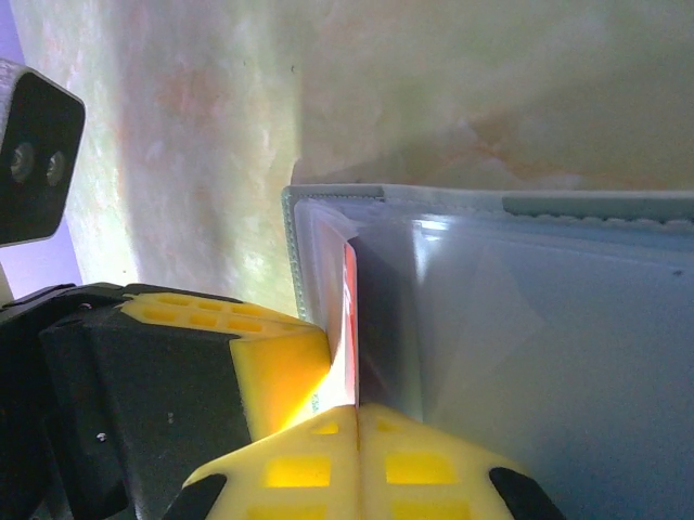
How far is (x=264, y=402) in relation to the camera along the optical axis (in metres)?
0.12

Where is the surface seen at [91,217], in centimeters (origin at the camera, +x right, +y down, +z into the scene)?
(-23.0, -3.9, 37.2)

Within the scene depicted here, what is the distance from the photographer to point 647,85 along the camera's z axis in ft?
0.23

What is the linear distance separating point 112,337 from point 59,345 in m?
0.01

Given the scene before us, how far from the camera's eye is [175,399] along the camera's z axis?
0.11 m

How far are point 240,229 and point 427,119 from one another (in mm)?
106

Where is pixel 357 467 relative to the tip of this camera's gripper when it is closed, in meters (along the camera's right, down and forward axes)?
(-0.001, -0.005, -0.028)

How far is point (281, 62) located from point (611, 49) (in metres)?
0.10

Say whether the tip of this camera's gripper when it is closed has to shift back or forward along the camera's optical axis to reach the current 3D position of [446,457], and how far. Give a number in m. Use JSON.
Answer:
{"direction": "back", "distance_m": 0.025}

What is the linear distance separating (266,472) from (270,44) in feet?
0.42

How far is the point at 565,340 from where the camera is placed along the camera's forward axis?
84mm

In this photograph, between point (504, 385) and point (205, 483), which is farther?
point (504, 385)

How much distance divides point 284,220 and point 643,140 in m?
0.11

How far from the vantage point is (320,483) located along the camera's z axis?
7.2cm

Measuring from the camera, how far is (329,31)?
0.388 ft

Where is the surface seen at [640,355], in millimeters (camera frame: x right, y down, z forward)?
(51, 17, 74)

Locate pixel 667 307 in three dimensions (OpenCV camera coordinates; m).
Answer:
(0.053, 0.008, 0.070)

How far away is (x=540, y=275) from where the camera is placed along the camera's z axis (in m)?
0.09

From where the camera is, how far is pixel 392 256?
0.12 meters

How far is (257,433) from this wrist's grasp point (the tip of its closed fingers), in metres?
0.04

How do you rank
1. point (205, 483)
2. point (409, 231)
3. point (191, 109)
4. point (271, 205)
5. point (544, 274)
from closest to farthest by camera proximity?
point (205, 483)
point (544, 274)
point (409, 231)
point (271, 205)
point (191, 109)

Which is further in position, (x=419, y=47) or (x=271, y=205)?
(x=271, y=205)

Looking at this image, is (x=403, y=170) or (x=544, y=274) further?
(x=403, y=170)

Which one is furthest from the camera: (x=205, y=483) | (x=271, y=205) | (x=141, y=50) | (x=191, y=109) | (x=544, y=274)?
(x=141, y=50)

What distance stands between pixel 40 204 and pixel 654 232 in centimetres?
14.5

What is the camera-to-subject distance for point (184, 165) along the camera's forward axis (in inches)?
8.16

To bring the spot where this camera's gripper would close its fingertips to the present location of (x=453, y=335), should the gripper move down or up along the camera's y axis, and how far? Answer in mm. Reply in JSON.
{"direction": "up", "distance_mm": 18}
